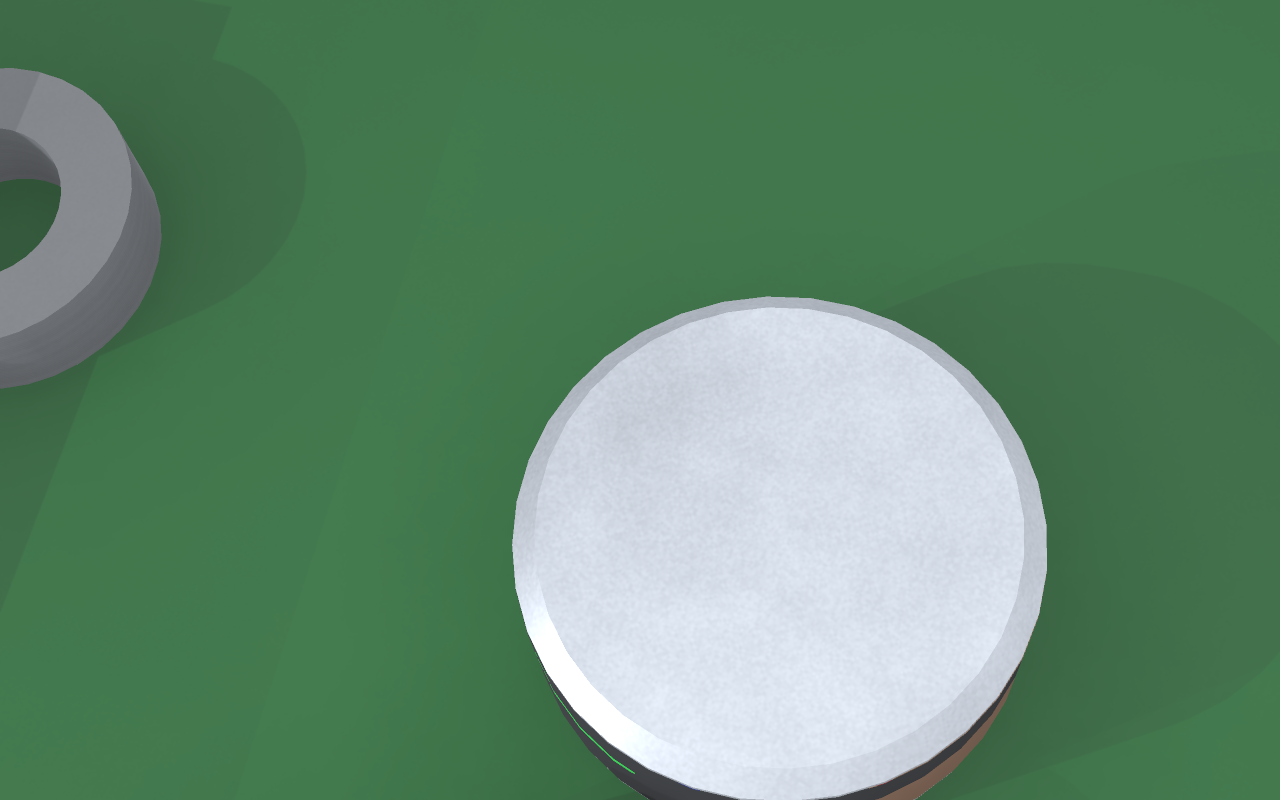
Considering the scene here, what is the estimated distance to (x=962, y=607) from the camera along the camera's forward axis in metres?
0.30

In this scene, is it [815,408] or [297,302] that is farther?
[297,302]

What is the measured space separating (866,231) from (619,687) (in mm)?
112

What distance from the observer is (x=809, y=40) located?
0.39 metres

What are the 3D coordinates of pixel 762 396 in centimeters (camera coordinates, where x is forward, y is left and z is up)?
(32.0, -2.0, 0.1)

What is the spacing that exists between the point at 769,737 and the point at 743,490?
40 mm

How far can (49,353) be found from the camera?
363mm

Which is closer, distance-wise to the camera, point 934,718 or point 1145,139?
point 934,718

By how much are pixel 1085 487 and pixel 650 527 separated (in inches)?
3.32

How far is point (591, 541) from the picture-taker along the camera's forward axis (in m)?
0.31

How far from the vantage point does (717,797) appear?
0.989 ft

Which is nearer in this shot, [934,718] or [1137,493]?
[934,718]

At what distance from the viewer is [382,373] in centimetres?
36.5

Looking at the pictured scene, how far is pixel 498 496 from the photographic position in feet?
1.16

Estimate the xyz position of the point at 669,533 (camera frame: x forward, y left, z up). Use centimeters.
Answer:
(31.2, -0.5, -2.1)

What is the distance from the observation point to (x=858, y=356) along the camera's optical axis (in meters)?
0.32

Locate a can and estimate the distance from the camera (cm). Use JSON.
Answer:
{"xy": [779, 556], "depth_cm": 30.9}

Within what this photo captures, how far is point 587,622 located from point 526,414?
6.3 cm
